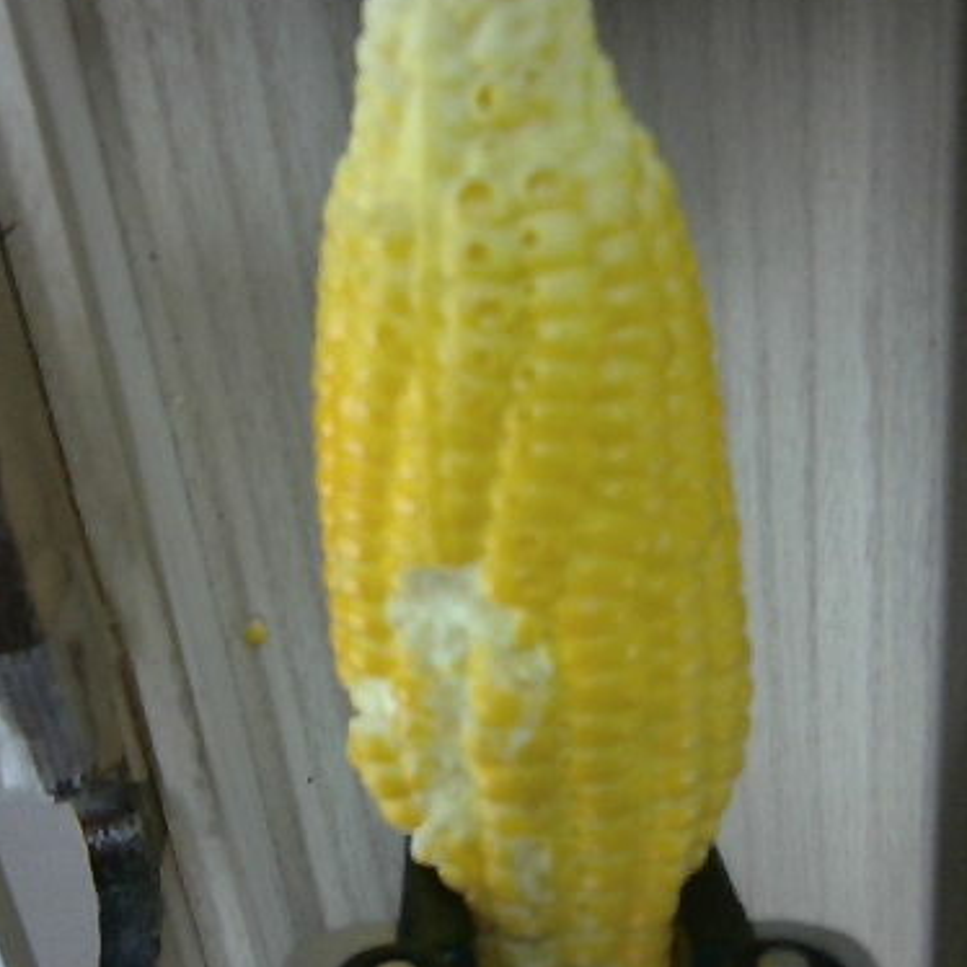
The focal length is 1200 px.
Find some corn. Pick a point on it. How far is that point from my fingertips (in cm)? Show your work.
Where the fingertips would meet: at (552, 871), depth ≈ 16.0 cm
Corn: at (531, 528), depth ≈ 11.3 cm
Ahead = object depth − fingertip depth = 11.3 − 16.0 = -4.7 cm
Right of the fingertips ≈ -0.6 cm
Down from the fingertips ≈ -4.9 cm
Straight-line distance = √(ahead² + right² + down²) = √((-4.7)² + (-0.6)² + (-4.9)²) = 6.8 cm
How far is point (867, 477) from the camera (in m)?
0.260
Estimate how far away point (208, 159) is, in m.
0.226
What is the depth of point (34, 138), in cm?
18.7
